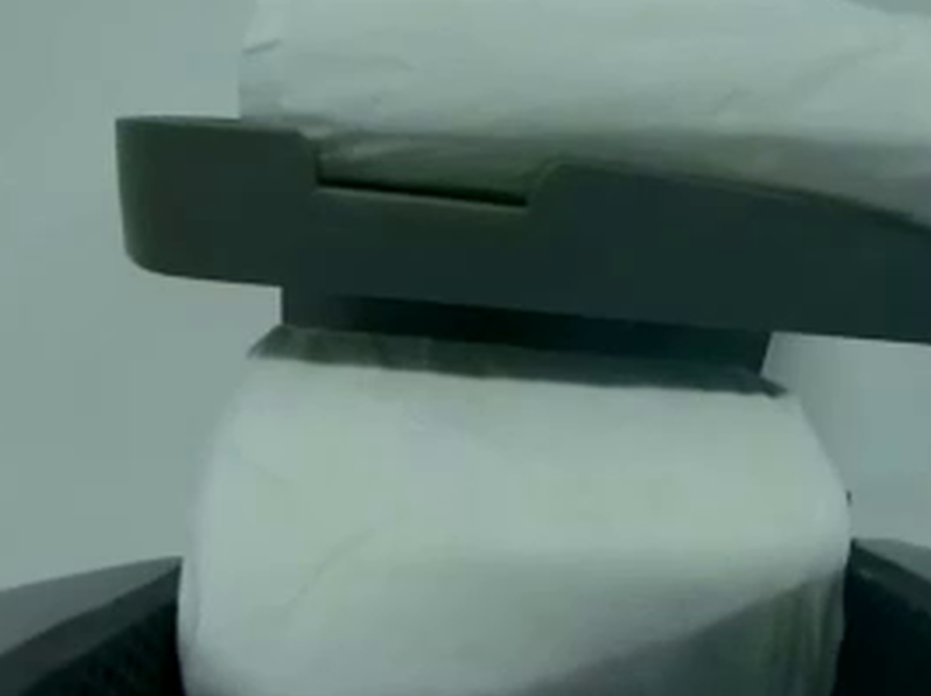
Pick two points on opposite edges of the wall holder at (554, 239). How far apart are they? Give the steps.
Physical size ≈ 1.9 cm
Opposite edges: (560, 315), (579, 165)
Size in the image = √((579 − 560)² + (315 − 165)²) = 151 px
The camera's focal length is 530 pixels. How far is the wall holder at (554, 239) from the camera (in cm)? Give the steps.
Depth = focal length × physical size ÷ size in the image = 530 × 1.9 ÷ 151 = 6.7 cm
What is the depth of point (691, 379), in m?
0.08
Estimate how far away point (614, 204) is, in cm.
6.3
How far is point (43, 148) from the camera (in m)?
0.13
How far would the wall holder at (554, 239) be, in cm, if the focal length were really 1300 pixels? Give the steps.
Depth = focal length × physical size ÷ size in the image = 1300 × 1.9 ÷ 151 = 16.4 cm
